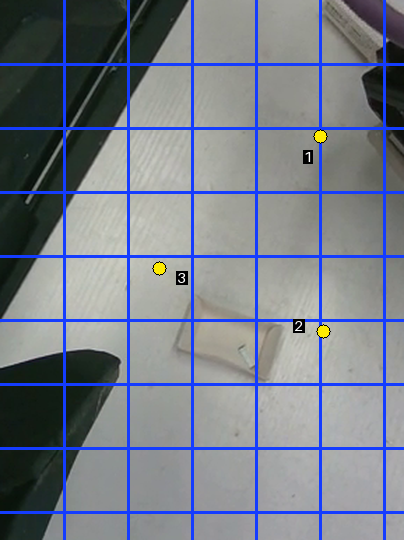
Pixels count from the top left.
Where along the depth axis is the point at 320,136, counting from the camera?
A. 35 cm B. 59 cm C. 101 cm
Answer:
A
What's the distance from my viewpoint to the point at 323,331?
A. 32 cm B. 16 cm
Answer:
A
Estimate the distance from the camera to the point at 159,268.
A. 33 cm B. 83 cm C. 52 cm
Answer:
A
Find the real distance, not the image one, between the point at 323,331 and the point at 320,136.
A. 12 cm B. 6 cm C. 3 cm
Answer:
A
